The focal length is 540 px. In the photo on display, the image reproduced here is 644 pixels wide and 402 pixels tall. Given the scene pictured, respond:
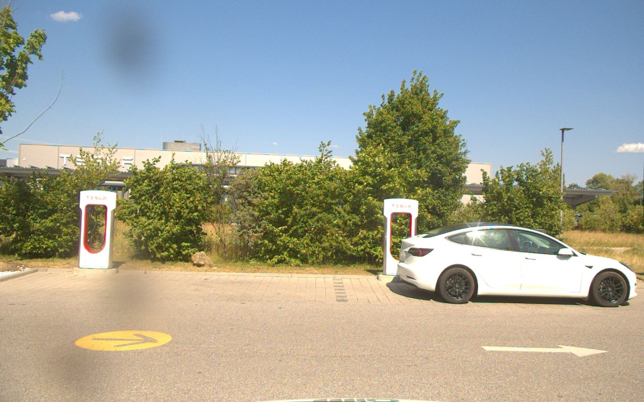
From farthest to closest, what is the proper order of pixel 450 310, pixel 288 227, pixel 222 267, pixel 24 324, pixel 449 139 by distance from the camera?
pixel 449 139 → pixel 288 227 → pixel 222 267 → pixel 450 310 → pixel 24 324

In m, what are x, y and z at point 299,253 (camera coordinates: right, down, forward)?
(-0.79, 1.48, 15.09)

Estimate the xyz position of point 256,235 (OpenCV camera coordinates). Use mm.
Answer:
(-2000, 1011, 15231)

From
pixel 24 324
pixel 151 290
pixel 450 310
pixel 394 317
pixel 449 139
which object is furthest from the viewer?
pixel 449 139

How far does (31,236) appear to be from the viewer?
48.0 ft

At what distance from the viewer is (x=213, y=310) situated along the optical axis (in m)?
8.56

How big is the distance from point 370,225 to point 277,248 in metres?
2.66

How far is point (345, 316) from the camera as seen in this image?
8.28 m

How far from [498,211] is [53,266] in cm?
1158

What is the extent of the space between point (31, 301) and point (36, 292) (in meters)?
1.17

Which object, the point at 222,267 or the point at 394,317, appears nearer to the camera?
the point at 394,317

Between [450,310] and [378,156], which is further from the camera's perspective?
[378,156]

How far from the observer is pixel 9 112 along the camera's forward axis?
1250 centimetres

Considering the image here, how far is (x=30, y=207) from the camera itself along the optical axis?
14.5 m

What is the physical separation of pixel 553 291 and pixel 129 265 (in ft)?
32.3

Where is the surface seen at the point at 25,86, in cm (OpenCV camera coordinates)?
(-709, -249, 1273)

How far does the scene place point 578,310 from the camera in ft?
30.8

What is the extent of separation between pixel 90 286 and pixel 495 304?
7792 mm

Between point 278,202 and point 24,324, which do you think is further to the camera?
point 278,202

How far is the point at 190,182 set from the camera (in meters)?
15.1

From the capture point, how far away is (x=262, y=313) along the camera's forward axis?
8387 mm

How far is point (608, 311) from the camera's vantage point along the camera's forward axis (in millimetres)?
9408

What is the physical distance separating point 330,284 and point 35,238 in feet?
27.2
